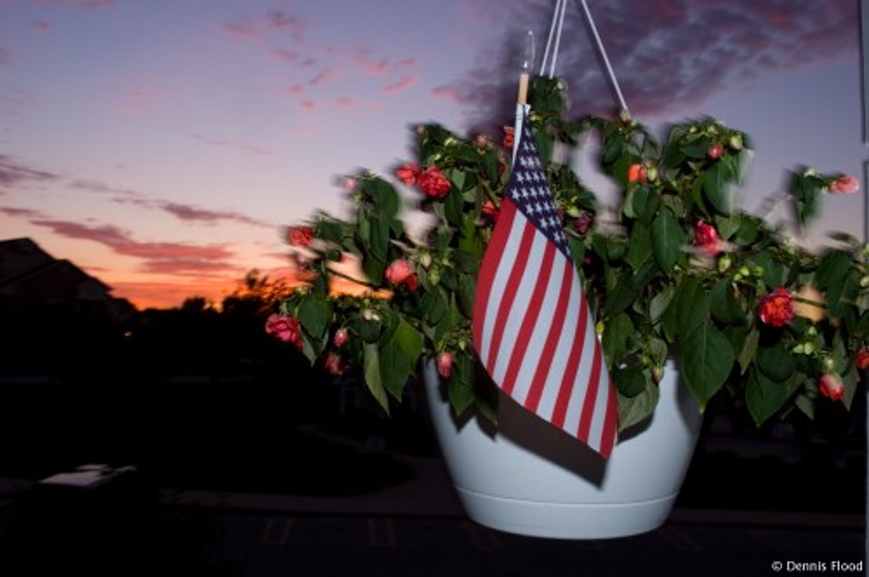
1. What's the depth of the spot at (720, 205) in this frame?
~1.23 m
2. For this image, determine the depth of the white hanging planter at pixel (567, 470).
~1.31 m
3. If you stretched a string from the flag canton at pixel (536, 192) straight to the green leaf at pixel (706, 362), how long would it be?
~0.21 m
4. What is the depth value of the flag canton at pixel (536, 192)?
~1.24 m
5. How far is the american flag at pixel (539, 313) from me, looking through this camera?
~1.20 m
